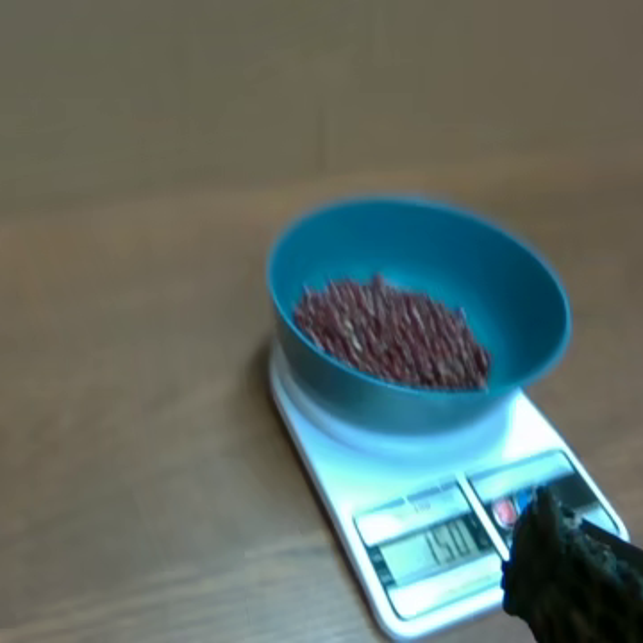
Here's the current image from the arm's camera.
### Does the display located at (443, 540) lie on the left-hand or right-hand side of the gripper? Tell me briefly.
The display located at (443, 540) lies to the gripper's right.

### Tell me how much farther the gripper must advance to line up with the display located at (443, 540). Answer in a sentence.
Along the gripper's pointing direction, the display located at (443, 540) lies ahead of the fingertips by 15.4 cm.

